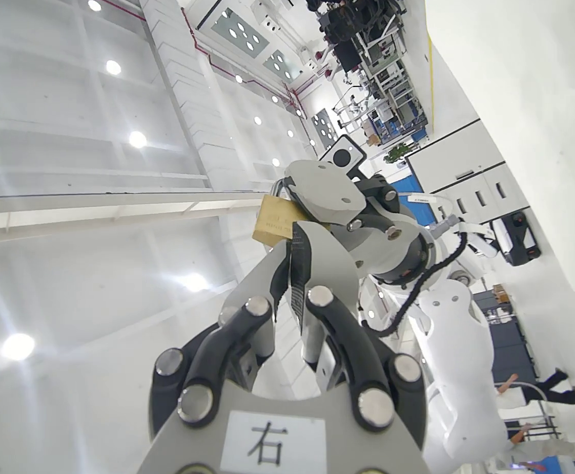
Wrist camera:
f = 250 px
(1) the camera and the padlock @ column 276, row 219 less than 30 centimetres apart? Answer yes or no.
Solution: Yes
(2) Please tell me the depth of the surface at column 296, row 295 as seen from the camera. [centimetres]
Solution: 12.4 centimetres
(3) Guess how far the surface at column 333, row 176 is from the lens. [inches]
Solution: 7.7 inches
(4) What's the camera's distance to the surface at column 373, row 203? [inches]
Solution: 8.8 inches
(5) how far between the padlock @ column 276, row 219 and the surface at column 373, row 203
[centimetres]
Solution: 10.7 centimetres
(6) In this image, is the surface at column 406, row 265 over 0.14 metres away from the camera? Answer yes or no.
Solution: Yes
